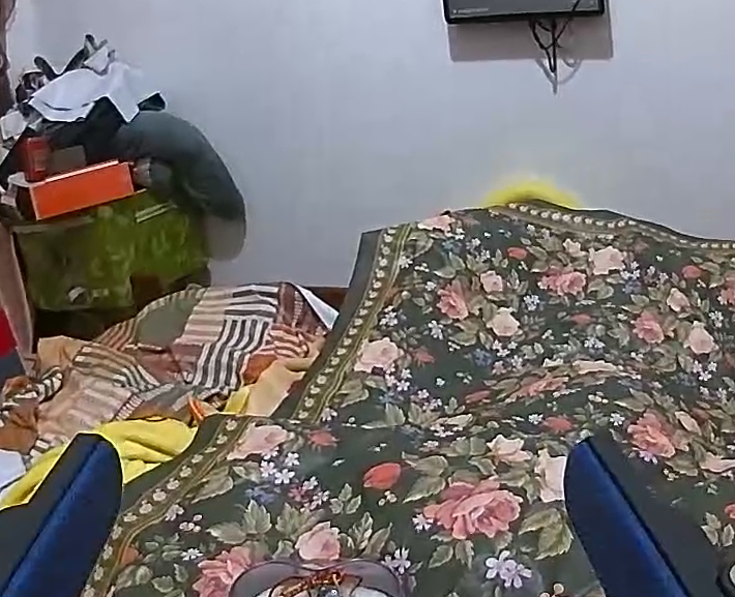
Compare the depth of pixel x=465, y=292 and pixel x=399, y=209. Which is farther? pixel x=399, y=209
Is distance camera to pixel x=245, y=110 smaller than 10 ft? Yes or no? yes
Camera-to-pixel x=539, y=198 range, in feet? 5.4 ft
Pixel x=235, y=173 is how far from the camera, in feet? 6.4 ft
